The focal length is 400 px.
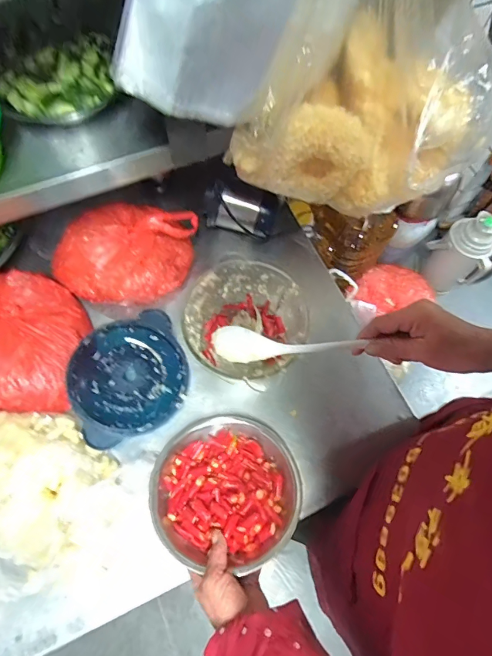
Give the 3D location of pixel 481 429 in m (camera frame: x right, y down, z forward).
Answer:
(0.166, 0.072, 0.279)

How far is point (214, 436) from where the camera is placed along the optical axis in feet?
1.83

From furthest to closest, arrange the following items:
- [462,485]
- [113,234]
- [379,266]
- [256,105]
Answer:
[379,266]
[113,234]
[256,105]
[462,485]

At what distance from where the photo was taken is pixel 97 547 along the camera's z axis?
50.4cm

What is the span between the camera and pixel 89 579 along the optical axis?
50.8 cm

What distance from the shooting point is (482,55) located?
0.42 m

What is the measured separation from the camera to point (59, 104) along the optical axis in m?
0.47

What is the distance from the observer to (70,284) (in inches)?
24.36

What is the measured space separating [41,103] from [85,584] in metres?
0.60

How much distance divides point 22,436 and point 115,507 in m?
0.16

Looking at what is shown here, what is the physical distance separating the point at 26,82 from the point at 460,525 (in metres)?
0.61

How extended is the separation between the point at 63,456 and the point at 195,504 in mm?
198

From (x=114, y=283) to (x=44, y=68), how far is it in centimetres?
27.8

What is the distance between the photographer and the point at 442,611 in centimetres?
21.5

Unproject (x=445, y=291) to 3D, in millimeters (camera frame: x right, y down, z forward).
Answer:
(793, -146, 1567)

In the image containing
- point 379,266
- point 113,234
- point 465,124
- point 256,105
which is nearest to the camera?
point 256,105

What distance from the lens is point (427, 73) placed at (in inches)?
17.40

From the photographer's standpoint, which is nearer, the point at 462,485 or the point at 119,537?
the point at 462,485

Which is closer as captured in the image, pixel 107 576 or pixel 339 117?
pixel 339 117

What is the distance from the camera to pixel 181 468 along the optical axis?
52.8 centimetres

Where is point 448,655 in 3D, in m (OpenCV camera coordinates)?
(0.102, 0.165, 0.199)

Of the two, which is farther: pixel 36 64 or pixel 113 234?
pixel 113 234

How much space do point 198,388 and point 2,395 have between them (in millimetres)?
269
